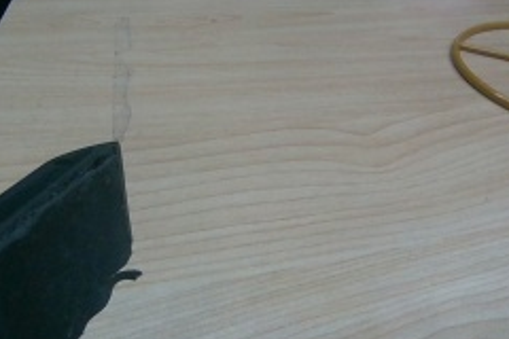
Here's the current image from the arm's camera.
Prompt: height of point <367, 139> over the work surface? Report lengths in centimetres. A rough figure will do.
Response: 0

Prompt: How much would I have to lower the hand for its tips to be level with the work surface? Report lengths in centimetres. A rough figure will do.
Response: 6

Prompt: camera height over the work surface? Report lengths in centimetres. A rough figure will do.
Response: 14

